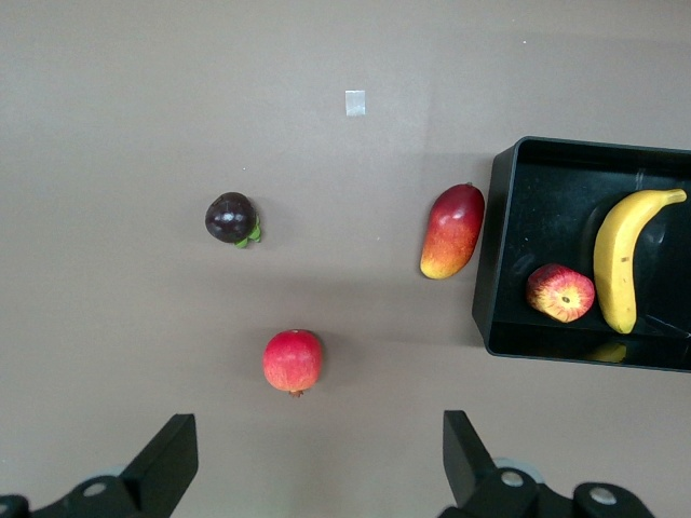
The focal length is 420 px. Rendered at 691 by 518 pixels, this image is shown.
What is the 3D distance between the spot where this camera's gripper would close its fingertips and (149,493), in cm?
6.7

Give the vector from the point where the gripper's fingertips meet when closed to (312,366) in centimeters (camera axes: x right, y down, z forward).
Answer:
(-3.5, 6.7, 36.2)

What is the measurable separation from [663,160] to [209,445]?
2.282 ft

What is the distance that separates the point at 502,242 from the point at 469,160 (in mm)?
138

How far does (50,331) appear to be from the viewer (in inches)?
23.09

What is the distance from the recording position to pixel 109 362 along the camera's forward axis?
1.948 ft

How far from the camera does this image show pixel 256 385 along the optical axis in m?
0.593

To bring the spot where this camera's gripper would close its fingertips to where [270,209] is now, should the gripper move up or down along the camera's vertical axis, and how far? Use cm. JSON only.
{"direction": "up", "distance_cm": 13.2}

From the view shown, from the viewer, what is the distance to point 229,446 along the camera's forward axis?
0.614 metres

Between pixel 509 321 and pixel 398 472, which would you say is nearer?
pixel 509 321

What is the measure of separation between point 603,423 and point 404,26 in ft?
1.960

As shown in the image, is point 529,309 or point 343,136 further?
point 529,309

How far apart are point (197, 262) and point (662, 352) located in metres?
0.600

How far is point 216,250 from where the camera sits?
0.557 m

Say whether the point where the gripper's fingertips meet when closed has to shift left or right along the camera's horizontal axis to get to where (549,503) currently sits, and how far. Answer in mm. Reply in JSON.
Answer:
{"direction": "right", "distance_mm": 59}

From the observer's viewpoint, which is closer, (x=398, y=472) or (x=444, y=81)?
(x=444, y=81)

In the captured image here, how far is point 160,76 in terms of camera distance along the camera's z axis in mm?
516

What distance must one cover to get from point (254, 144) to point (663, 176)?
51.9 centimetres

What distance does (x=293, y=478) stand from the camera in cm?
62.2

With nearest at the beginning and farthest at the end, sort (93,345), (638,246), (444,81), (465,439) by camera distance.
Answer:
(465,439)
(444,81)
(638,246)
(93,345)

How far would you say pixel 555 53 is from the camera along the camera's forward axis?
1.635 ft

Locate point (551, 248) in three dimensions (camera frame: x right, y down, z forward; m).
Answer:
(0.265, -0.020, 0.546)

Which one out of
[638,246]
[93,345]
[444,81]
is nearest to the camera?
[444,81]

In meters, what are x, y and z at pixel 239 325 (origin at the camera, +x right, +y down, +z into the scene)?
(-0.151, 0.085, 0.576)

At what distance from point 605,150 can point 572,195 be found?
98mm

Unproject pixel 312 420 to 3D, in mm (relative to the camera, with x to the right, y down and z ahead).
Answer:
(-52, 226, 601)

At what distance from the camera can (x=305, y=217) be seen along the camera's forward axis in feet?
1.784
